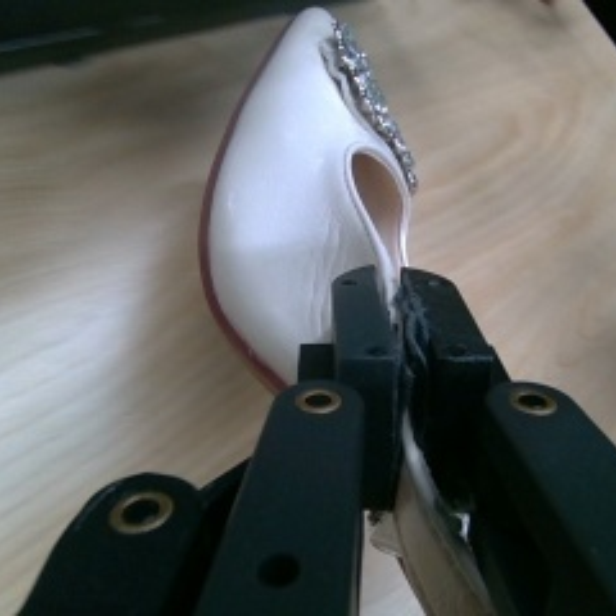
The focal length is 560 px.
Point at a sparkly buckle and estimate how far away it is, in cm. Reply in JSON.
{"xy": [350, 57], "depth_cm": 17.1}
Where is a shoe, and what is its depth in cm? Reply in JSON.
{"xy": [311, 180], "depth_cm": 14.3}
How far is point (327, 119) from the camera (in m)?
0.155
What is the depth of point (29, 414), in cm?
16.9
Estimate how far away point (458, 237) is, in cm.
29.1
